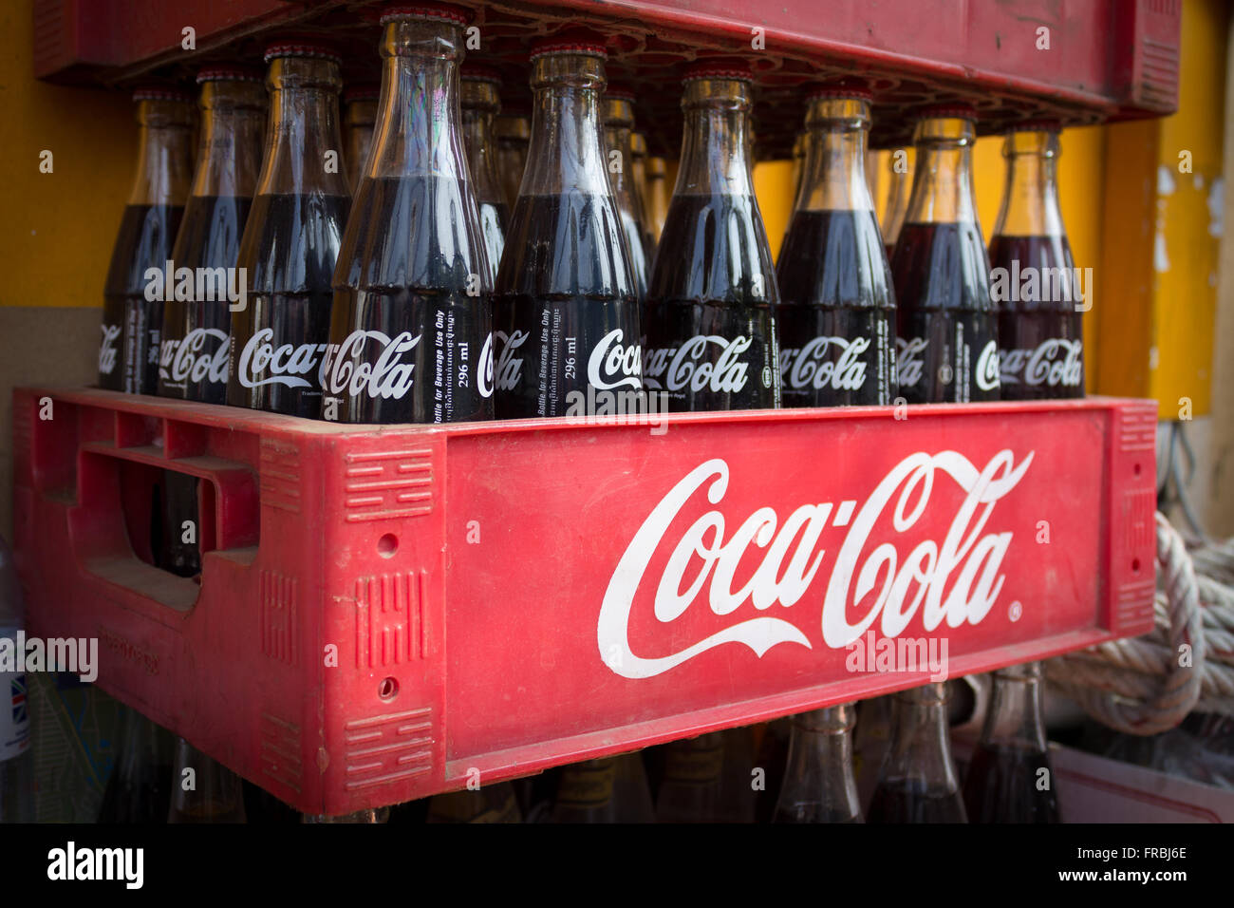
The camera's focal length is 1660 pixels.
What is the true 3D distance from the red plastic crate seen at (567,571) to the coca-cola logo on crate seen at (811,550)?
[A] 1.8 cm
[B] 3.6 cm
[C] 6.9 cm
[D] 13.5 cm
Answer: D
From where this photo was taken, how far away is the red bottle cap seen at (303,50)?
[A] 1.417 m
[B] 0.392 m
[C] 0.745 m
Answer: C
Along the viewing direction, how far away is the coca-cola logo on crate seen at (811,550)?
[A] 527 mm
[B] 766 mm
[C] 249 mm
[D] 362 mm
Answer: B
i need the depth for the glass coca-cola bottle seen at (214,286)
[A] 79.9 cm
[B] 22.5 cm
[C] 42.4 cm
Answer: A
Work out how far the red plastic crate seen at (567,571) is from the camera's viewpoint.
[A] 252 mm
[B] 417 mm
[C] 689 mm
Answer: C
